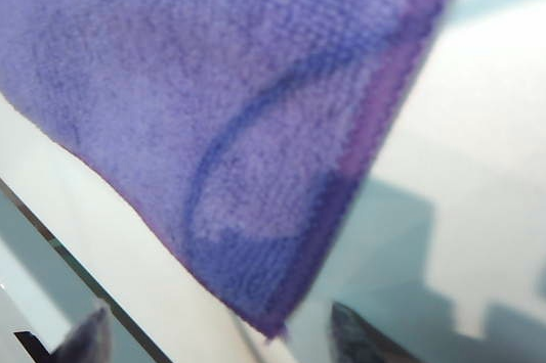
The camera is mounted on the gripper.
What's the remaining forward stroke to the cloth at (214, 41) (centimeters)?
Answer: 2.7
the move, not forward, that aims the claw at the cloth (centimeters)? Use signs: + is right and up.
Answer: (-0.2, 4.7)
